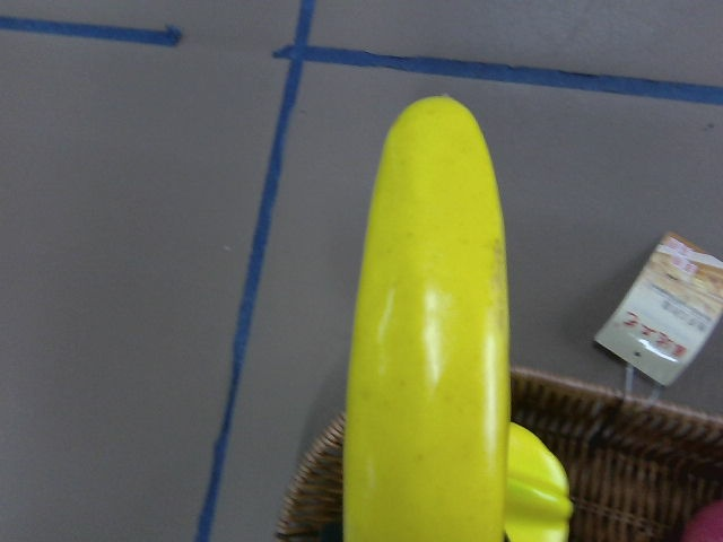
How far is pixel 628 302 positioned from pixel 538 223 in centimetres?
6.4

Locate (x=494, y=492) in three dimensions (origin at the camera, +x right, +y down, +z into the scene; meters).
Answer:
(0.030, 0.051, 0.119)

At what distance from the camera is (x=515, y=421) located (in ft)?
0.93

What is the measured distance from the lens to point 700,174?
0.28m

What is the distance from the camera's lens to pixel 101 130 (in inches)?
14.52

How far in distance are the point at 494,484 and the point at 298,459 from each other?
0.22 metres

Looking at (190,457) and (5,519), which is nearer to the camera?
(190,457)

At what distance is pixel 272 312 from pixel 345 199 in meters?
0.09

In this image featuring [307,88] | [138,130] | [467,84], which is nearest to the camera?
[467,84]

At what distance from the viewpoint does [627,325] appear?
0.909ft

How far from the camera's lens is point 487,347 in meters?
0.12

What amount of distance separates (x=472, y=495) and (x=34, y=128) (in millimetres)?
406

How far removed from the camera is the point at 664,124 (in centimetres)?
28.7

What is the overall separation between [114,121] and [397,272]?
0.32 m

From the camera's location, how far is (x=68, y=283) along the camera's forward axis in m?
0.37

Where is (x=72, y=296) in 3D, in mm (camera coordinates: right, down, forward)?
(-203, 19, 366)

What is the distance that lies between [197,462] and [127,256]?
146 millimetres

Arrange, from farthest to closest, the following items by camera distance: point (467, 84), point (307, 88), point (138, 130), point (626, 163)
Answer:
1. point (138, 130)
2. point (307, 88)
3. point (467, 84)
4. point (626, 163)

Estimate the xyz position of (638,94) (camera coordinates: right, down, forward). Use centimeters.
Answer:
(15.4, -9.8, 29.1)

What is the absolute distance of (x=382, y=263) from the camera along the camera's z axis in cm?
13.6

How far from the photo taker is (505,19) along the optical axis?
12.21 inches

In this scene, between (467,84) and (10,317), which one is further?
(10,317)
